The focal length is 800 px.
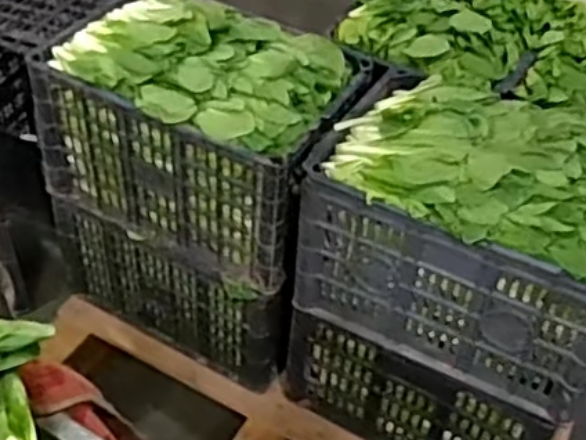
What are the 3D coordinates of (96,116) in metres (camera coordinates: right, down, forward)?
(-0.311, -0.163, 1.278)

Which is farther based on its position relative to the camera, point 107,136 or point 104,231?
point 104,231

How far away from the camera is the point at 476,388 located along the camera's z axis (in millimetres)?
1224

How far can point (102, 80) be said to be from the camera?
122.3cm

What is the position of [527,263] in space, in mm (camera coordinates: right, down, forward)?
(306, 57, 1029)

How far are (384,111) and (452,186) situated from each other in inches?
7.39

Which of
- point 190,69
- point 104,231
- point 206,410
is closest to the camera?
point 190,69

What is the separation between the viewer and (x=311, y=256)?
4.056 ft

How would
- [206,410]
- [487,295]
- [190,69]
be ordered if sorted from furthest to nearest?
[206,410], [190,69], [487,295]

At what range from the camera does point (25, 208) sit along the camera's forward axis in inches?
74.13

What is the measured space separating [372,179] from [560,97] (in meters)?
0.400

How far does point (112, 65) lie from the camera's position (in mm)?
1226

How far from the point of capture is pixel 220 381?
151.5 cm

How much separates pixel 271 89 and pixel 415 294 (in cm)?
38.1

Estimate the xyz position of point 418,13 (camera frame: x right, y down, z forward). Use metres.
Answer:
(0.223, -0.368, 1.414)

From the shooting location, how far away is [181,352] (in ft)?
5.129

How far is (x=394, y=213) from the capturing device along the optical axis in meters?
1.090

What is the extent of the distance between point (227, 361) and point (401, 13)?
2.370 feet

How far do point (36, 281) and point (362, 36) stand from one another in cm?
100.6

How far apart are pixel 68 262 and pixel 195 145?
1.737ft

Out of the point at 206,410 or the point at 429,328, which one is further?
the point at 206,410

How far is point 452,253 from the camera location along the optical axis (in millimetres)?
1085

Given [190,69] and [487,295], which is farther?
[190,69]
